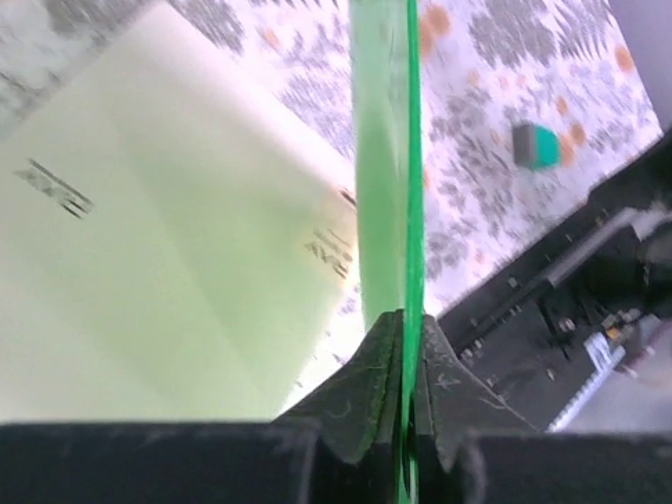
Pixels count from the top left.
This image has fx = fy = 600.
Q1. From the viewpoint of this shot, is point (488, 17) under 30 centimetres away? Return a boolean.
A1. false

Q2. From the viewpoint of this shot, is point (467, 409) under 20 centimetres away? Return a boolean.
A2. true

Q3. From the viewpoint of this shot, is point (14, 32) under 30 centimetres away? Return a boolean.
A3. false

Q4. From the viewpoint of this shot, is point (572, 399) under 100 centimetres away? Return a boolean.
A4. true

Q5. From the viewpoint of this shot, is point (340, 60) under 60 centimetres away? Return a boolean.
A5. true

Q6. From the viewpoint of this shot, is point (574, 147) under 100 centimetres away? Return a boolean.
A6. true

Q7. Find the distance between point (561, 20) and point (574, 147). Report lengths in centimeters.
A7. 16.3 centimetres

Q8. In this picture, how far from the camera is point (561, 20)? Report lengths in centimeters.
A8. 69.0 centimetres

